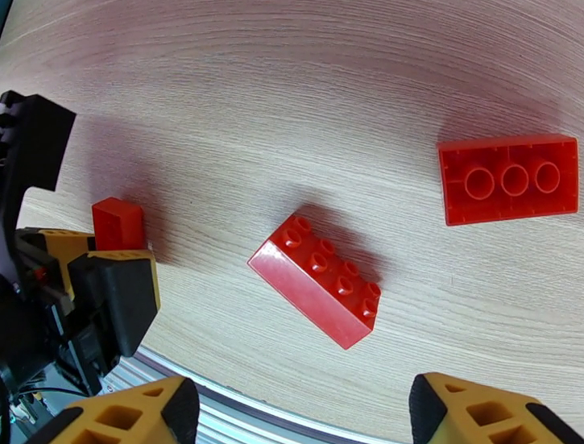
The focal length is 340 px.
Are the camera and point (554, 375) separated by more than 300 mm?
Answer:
No.
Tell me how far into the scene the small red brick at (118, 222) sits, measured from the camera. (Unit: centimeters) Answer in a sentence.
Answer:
Seen from the camera, the small red brick at (118, 222) lies at a depth of 19.1 cm.
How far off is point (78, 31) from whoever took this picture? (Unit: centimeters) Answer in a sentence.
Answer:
From where the picture was taken, point (78, 31) is about 18.1 cm away.
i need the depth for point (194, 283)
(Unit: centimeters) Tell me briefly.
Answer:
Along the camera's viewing axis, point (194, 283) is 21.4 cm out.
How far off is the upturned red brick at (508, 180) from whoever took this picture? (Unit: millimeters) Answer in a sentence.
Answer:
The estimated depth of the upturned red brick at (508, 180) from the camera is 114 mm.
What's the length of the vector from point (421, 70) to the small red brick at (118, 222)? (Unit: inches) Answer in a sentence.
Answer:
Between point (421, 70) and the small red brick at (118, 222), the distance is 7.4 in.
